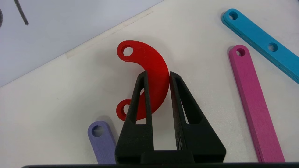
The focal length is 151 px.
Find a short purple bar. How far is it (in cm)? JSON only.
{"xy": [102, 142], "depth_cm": 12.9}
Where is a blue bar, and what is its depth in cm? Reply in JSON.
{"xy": [259, 39], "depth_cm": 15.1}
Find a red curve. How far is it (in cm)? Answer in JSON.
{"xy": [154, 76], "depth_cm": 12.7}
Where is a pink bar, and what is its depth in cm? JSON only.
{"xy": [253, 102], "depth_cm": 13.8}
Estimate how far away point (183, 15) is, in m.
0.165
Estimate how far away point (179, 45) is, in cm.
15.7
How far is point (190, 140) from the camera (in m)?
0.071
